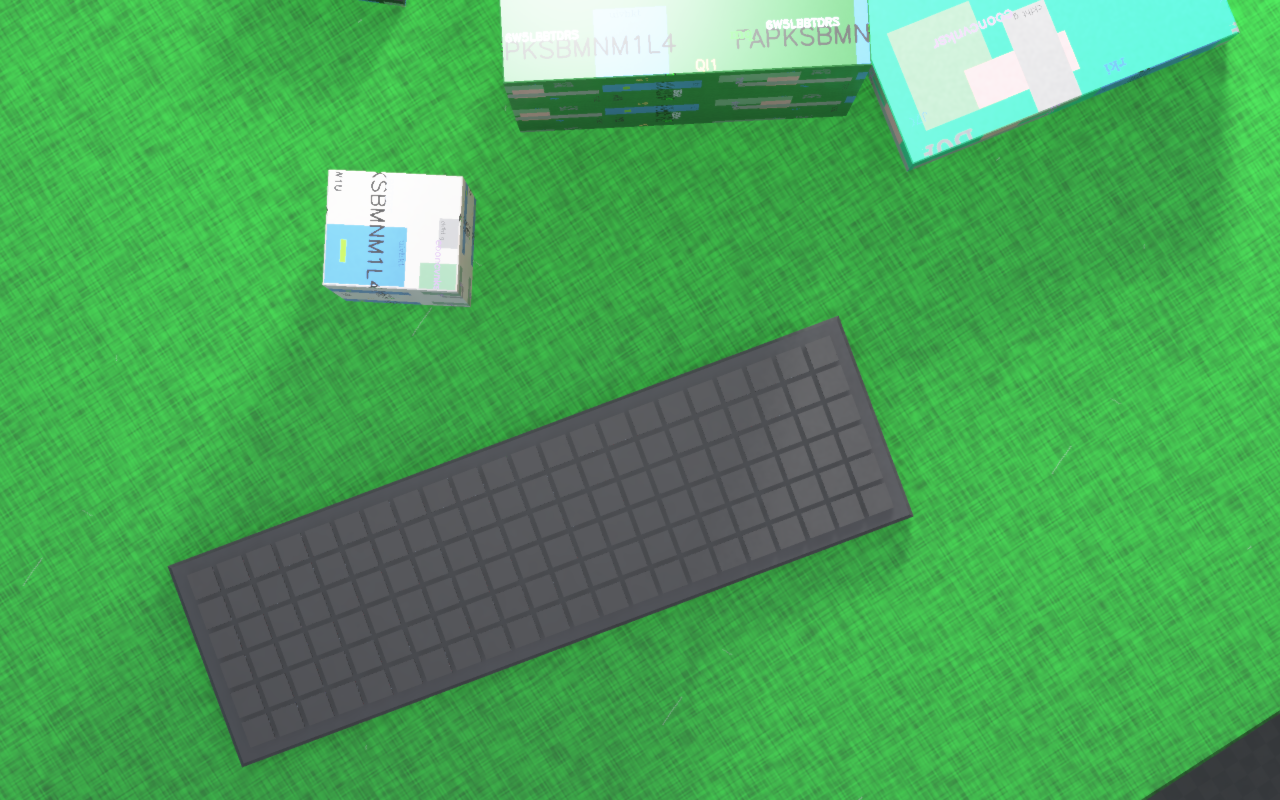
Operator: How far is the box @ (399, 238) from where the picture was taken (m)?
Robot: 2.47 m.
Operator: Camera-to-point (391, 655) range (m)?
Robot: 2.64 m.
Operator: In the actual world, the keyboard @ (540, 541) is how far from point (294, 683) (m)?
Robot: 0.17 m.
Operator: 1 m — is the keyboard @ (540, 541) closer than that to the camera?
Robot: Nope.
